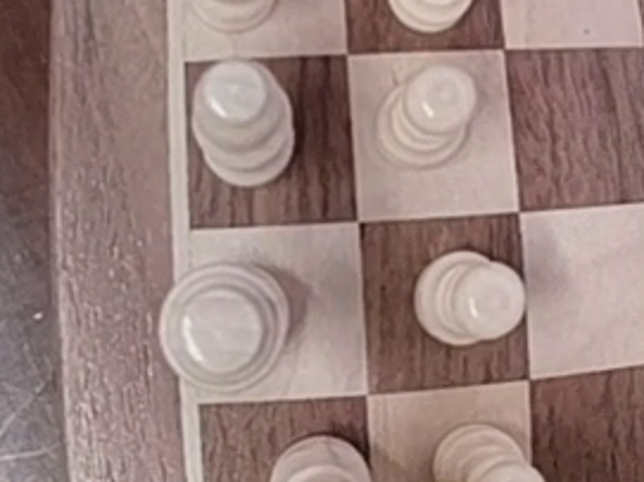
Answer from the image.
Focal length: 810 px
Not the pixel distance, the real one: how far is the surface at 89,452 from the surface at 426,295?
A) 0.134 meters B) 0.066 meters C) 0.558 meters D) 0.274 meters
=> B)
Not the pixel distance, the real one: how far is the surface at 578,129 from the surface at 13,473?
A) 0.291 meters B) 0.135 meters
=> B)
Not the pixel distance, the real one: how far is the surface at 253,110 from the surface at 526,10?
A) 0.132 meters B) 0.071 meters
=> B)
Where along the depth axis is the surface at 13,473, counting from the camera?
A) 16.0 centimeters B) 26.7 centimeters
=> A)
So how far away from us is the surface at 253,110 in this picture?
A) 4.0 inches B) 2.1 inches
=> A)
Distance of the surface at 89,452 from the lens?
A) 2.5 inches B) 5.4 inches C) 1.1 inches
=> B)
